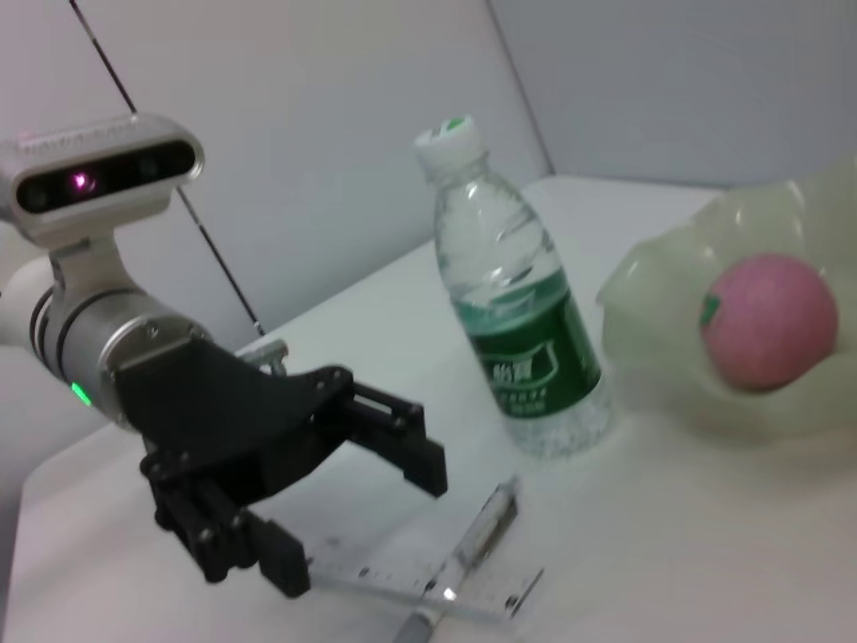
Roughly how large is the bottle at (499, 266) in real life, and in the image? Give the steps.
Actual size ≈ 17.9 cm
Endpoints: (440, 127), (579, 451)
Apparent size = √((579 - 440)² + (451 - 127)²) = 353 px
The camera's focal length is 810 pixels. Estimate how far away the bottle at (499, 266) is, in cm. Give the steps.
Distance = focal length · actual size / apparent size = 810 · 17.9 / 353 = 41.1 cm
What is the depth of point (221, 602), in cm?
43.9
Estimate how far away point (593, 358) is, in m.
0.425
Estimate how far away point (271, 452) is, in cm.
30.5
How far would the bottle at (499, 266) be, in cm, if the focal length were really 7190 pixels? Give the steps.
Distance = focal length · actual size / apparent size = 7190 · 17.9 / 353 = 364.6 cm
